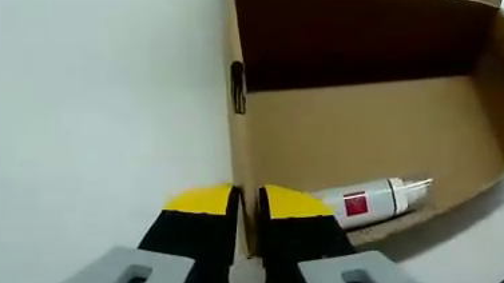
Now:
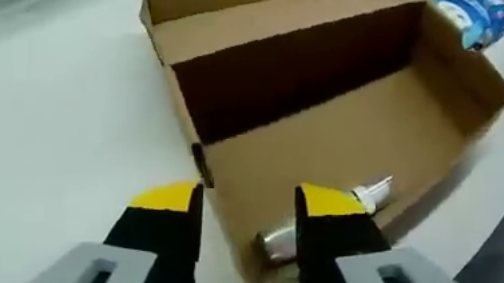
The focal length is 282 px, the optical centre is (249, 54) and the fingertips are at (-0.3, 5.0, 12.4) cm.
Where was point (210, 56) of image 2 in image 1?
out of view
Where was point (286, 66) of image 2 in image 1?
[351, 27]
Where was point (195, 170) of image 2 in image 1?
[230, 98]
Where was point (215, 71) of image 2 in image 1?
[279, 7]
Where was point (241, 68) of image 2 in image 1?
[305, 13]
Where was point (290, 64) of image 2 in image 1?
[355, 27]
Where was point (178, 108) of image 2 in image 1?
[228, 35]
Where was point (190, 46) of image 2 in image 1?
out of view
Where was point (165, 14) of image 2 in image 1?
out of view
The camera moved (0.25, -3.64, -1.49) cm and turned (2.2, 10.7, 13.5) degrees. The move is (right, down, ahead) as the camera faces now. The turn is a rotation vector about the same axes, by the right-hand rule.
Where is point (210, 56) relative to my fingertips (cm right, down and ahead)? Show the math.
Same point in image 1: out of view, so can't triangulate
Estimated depth ≈ 19.8 cm
Right of the camera = (x − centre x) × depth / focal length = (210 − 249) × 19.8 / 282 = -2.7 cm
Down from the camera = (y − centre y) × depth / focal length = (56 − 54) × 19.8 / 282 = 0.1 cm
From the fingertips = (right, down, depth) − fingertips = (-2.7, 0.1, 19.8) − (-0.3, 5.0, 12.4) = (-2.4, -4.9, 7.4) cm
Between the fingers? no
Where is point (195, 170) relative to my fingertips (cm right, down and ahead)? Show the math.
Same point in image 1: (230, 98)
Lens distortion: too large to triangulate
Estimated depth ≈ 22.6 cm
Right of the camera ≈ -4.6 cm
Down from the camera ≈ 10.0 cm
From the fingertips = (right, down, depth) − fingertips = (-4.6, 10.0, 22.6) − (-0.3, 5.0, 12.4) = (-4.3, 5.0, 10.2) cm
Between the fingers? no
